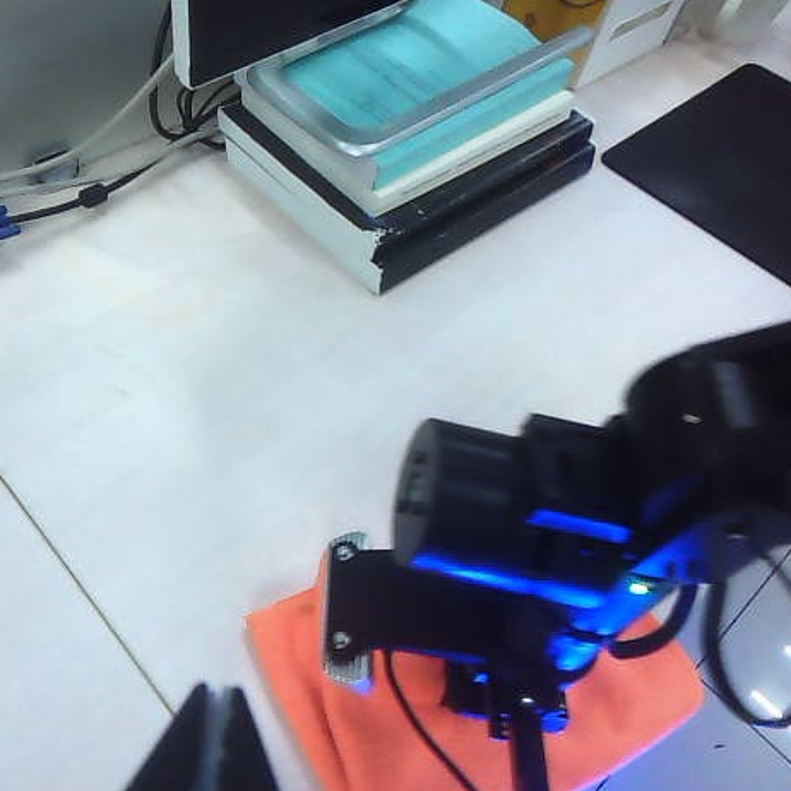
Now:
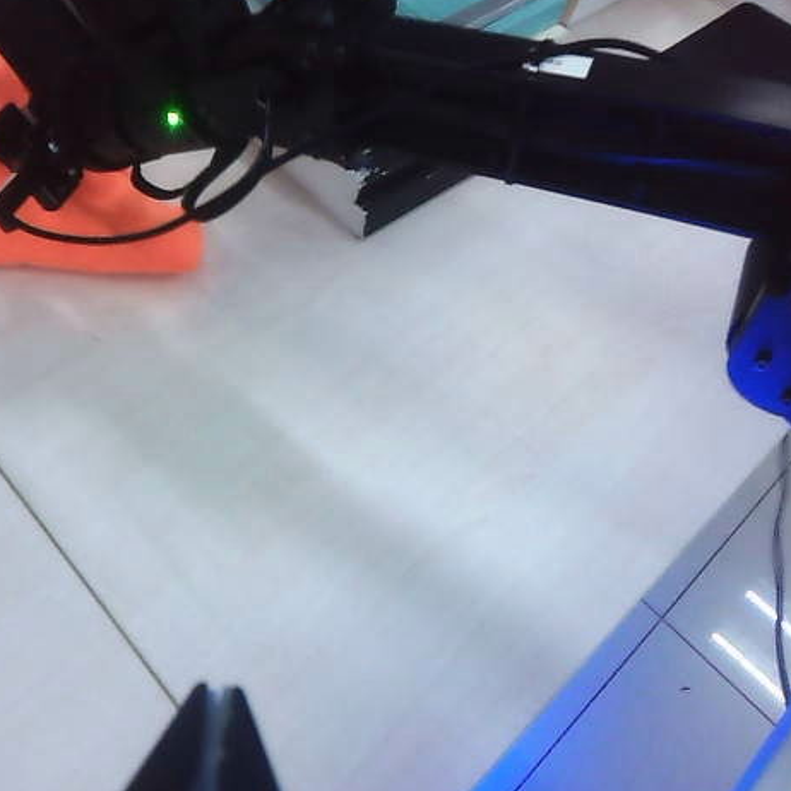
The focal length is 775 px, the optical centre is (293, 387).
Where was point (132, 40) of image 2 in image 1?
moved
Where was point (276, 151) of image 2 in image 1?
moved
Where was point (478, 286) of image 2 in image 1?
[491, 339]
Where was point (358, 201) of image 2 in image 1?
[374, 259]
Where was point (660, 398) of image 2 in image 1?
hidden
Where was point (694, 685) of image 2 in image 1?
[728, 742]
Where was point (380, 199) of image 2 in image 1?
[395, 257]
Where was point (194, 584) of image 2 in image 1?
[216, 630]
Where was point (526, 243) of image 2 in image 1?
[537, 297]
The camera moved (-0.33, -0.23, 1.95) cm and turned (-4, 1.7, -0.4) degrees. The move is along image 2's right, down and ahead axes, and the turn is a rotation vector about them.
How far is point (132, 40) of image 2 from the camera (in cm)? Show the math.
Match in image 1: it moved, so can't triangulate
Depth ~ 36.0 cm
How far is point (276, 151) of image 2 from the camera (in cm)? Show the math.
Match in image 1: it moved, so can't triangulate
Depth ~ 36.9 cm
